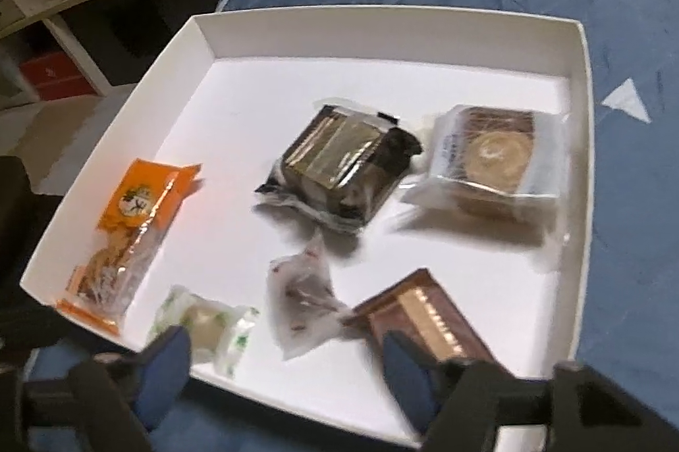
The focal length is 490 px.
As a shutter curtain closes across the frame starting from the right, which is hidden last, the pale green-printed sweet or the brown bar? the pale green-printed sweet
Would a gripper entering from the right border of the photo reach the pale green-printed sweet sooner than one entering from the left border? no
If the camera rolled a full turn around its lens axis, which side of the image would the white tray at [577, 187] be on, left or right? right
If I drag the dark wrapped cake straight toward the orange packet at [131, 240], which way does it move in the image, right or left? left
